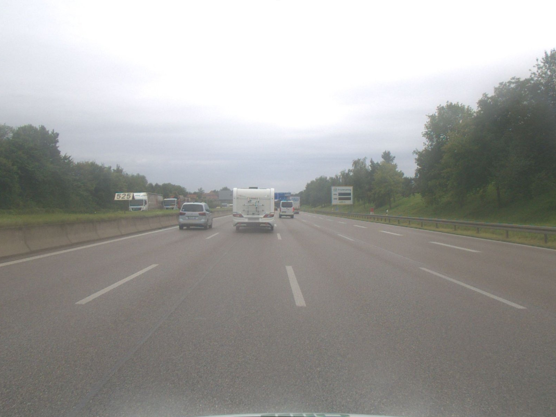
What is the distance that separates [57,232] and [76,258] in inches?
169

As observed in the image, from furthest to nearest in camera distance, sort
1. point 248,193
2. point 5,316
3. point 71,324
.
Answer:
point 248,193 > point 5,316 > point 71,324

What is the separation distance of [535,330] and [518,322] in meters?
0.48

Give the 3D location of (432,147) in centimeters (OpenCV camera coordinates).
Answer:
(1972, -746, 7173)

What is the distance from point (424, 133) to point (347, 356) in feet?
225

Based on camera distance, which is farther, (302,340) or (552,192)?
(552,192)

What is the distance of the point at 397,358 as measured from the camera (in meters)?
5.78

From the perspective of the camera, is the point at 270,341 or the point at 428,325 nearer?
the point at 270,341

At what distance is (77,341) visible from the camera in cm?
622

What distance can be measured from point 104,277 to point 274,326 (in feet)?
18.9

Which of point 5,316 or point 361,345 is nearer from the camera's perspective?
point 361,345

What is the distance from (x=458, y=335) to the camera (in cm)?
685

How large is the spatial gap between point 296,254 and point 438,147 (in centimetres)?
5733

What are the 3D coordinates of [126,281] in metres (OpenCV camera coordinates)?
(-3.03, 1.40, 11.20)

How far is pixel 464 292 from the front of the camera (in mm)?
10382

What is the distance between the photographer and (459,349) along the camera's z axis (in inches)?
242

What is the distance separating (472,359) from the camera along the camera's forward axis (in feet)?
18.9

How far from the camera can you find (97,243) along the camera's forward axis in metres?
21.9

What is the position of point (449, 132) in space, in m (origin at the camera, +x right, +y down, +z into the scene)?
(18.71, -7.87, 61.25)

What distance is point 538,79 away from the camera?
48.6m

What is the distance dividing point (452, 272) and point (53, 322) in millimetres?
9587

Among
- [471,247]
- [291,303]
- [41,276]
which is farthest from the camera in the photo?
[471,247]

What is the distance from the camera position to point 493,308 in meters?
8.81
